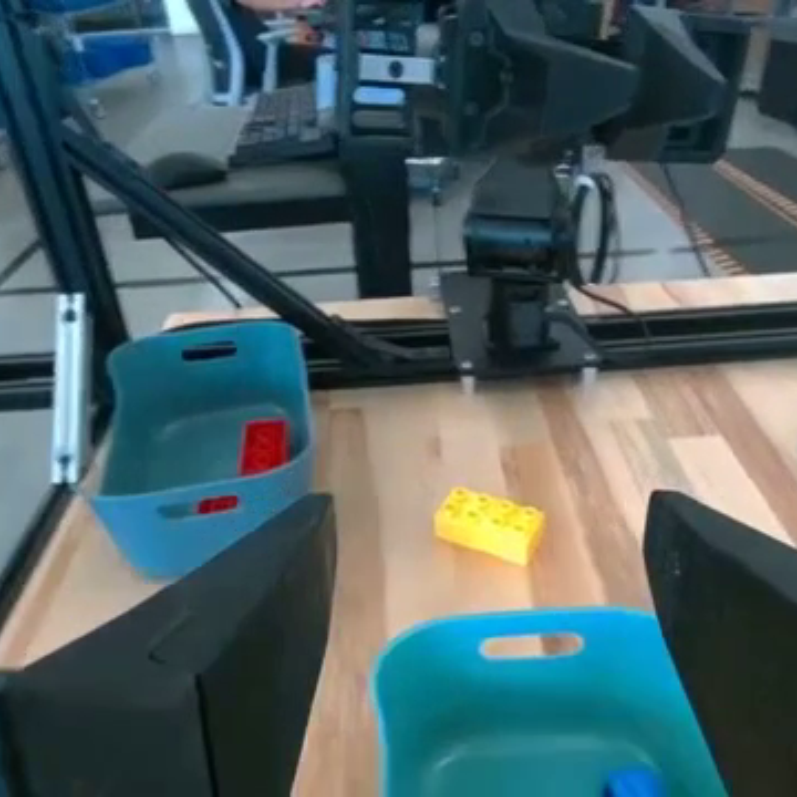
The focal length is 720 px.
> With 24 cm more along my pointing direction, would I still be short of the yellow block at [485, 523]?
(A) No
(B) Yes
(B) Yes
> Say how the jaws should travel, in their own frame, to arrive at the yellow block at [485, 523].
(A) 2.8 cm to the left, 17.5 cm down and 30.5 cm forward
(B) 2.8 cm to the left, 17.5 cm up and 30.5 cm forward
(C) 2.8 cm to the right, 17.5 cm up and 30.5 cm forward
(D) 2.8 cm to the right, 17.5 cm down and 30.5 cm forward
(D) 2.8 cm to the right, 17.5 cm down and 30.5 cm forward
